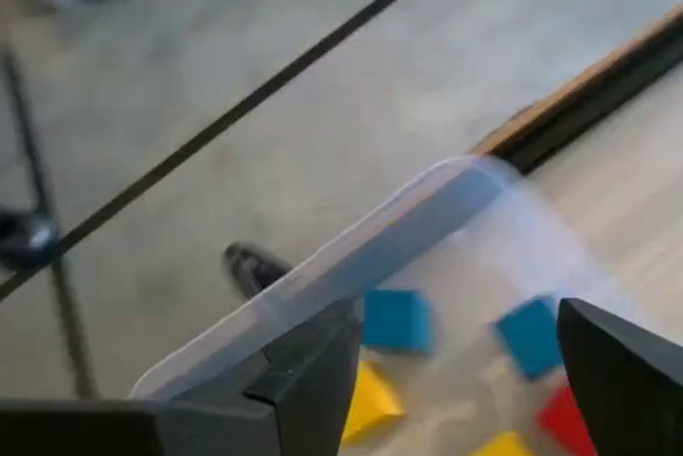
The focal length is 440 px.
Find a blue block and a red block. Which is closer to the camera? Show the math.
Blue block: at (396, 329), depth ~ 21.8 cm
Red block: at (561, 421), depth ~ 18.5 cm
Depths: 18.5 < 21.8
Closer to the camera: red block
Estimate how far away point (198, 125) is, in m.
1.61
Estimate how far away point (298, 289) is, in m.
0.20
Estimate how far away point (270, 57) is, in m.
1.63
